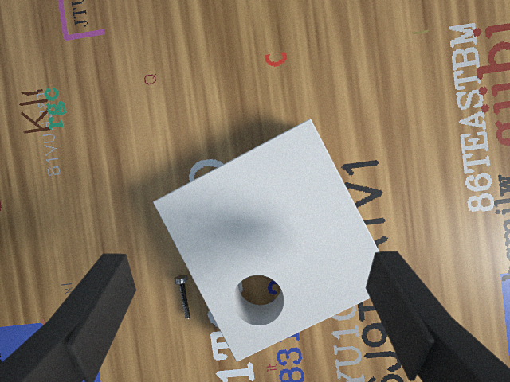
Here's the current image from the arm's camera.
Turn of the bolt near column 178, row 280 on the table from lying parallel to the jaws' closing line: 81°
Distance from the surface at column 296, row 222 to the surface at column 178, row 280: 2.8in
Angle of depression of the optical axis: 87°
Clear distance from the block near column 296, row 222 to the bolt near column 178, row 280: 0.4in
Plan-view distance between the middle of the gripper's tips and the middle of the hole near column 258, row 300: 1.0in
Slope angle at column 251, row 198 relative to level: 0°
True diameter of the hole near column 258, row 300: 1.0in
